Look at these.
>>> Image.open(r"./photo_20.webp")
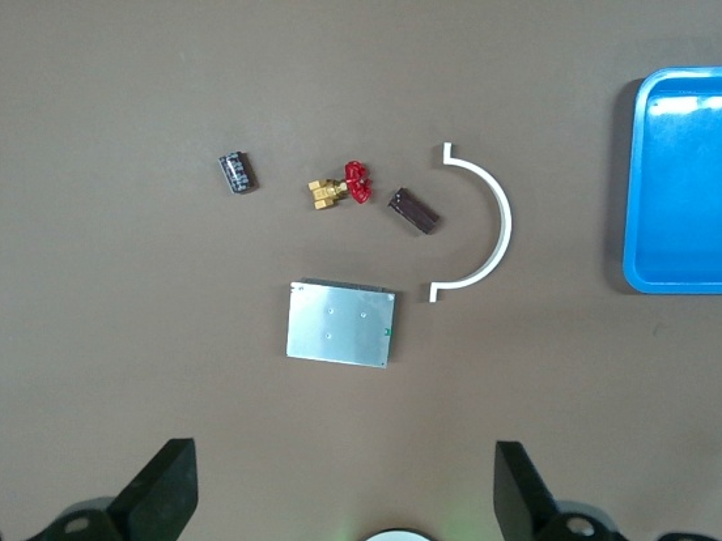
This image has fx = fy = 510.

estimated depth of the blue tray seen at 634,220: 59 cm
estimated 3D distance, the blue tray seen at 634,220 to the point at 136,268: 64 cm
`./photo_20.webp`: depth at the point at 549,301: 65 cm
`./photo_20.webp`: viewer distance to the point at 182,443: 15 cm
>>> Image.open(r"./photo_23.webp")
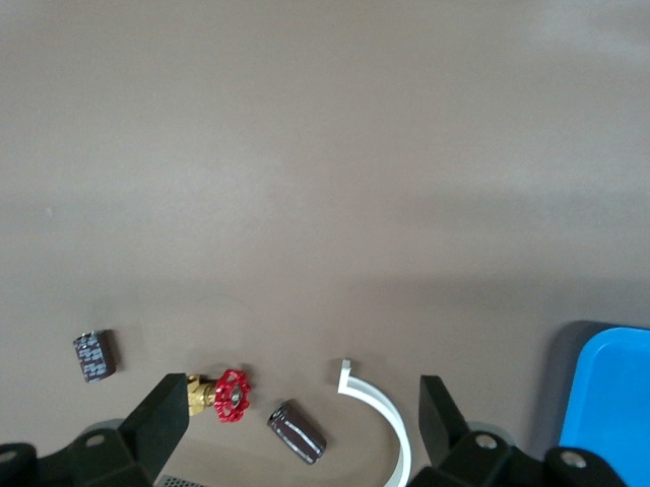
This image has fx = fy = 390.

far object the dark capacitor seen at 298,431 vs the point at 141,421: the dark capacitor seen at 298,431
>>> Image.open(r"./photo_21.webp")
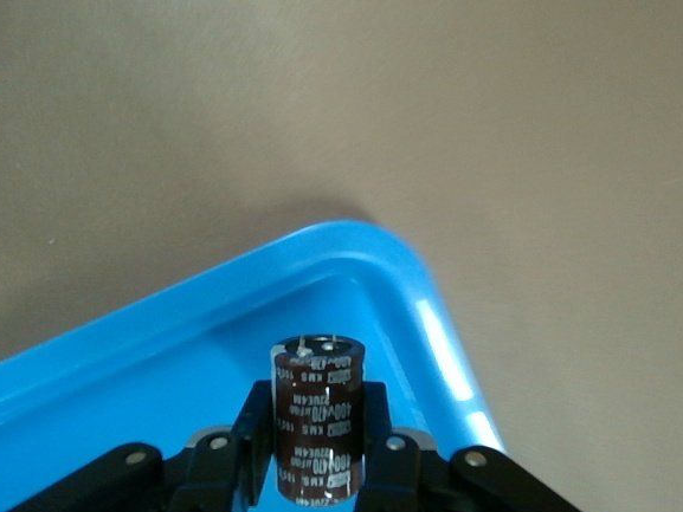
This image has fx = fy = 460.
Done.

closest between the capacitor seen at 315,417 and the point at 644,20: the capacitor seen at 315,417
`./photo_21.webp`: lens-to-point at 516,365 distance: 21 cm
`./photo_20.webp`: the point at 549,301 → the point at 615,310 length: 9 cm
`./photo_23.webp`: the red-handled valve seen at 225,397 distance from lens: 38 cm
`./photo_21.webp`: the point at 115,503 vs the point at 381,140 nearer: the point at 115,503
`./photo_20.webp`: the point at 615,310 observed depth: 65 cm
